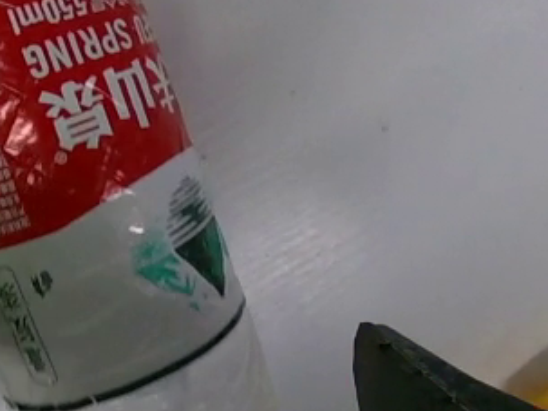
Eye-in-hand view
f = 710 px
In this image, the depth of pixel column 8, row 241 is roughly 13 centimeters.
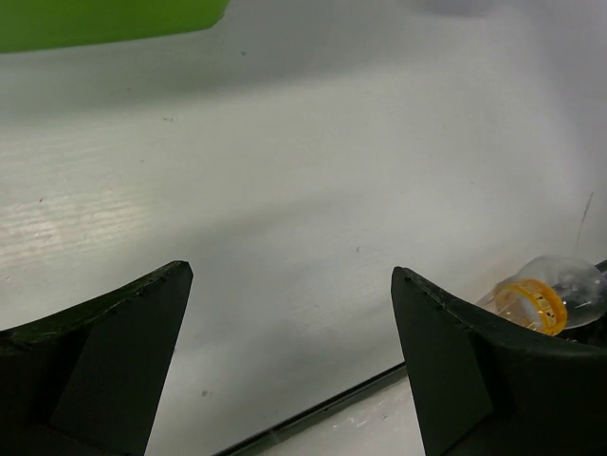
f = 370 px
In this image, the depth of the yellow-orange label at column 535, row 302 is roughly 33 centimeters.
